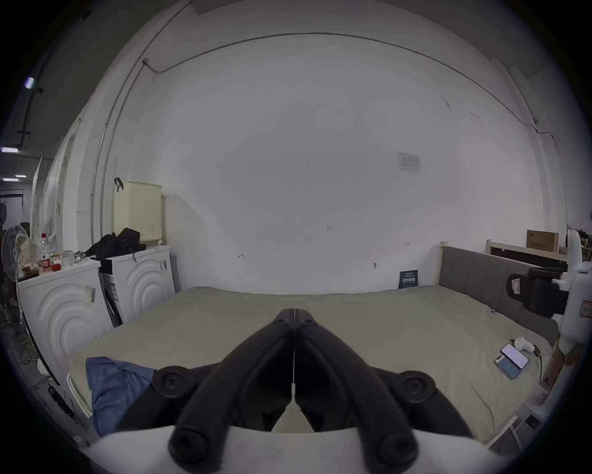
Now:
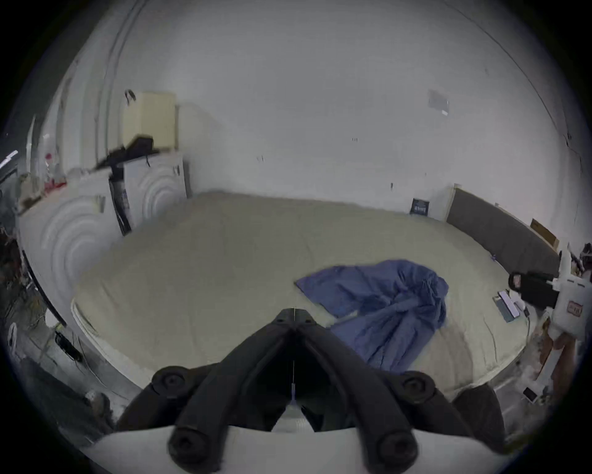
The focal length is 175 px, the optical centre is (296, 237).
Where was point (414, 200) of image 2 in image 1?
[402, 273]
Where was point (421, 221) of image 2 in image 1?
[409, 295]
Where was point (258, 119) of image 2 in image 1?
[236, 217]
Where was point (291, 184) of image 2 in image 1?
[272, 280]
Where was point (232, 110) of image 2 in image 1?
[212, 208]
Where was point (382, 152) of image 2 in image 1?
[359, 235]
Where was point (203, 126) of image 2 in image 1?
[188, 222]
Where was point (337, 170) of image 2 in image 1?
[316, 262]
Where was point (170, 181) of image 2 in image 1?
[158, 276]
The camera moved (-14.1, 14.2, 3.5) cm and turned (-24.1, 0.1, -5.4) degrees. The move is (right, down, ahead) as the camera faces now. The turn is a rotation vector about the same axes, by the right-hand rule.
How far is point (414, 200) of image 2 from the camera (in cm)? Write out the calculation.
Same point in image 1: (402, 273)
Lens distortion: too large to triangulate
Estimated depth ≈ 116.4 cm
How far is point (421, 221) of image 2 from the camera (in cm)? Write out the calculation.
Same point in image 1: (409, 295)
Lens distortion: too large to triangulate
Estimated depth ≈ 102.6 cm
